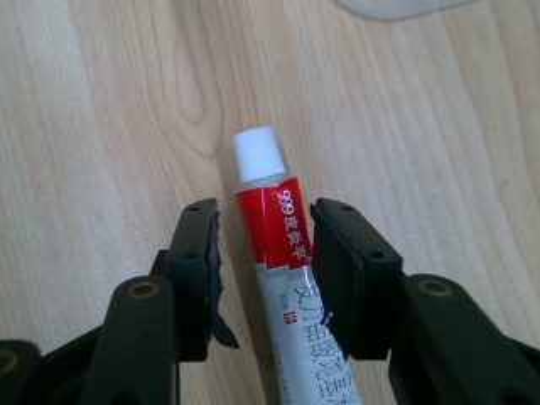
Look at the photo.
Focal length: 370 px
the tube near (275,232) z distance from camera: 0.105 metres.
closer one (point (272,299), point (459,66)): Point (272,299).
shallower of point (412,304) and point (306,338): Point (412,304).
